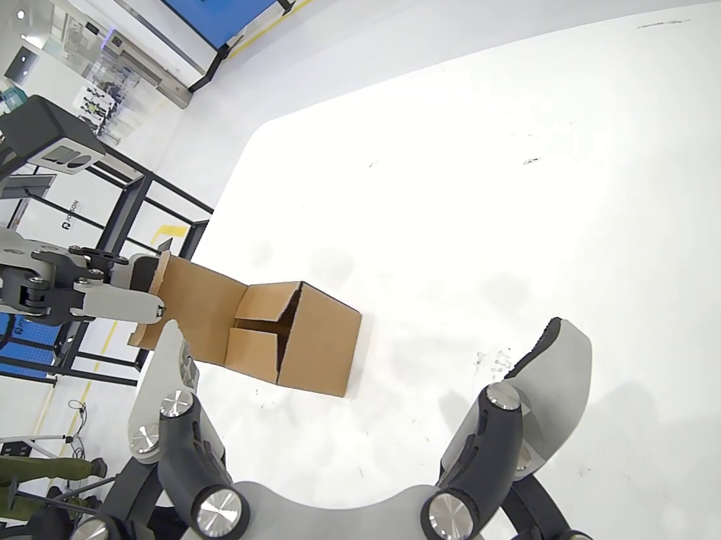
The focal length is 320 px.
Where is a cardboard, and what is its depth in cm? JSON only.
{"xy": [291, 335], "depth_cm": 24.5}
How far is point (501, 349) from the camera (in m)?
0.220
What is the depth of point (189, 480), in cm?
6.8
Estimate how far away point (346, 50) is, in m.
2.016
